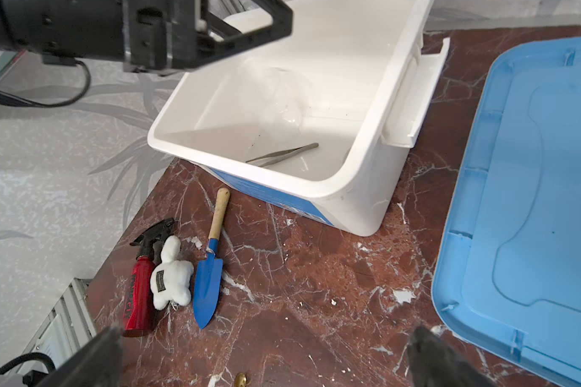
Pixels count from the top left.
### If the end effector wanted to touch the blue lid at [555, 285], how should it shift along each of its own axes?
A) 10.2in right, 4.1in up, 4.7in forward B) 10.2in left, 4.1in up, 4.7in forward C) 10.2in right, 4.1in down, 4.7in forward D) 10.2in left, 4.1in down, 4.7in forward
C)

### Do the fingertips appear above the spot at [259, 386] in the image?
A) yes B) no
A)

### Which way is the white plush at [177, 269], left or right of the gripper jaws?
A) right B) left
B)

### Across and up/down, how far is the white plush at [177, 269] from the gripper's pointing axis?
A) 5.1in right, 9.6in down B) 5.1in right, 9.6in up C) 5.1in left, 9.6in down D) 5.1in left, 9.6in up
C)

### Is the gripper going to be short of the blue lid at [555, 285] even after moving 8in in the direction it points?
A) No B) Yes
A)

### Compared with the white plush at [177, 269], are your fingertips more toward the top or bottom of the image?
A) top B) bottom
B)

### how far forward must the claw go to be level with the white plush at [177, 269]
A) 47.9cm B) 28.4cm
B)

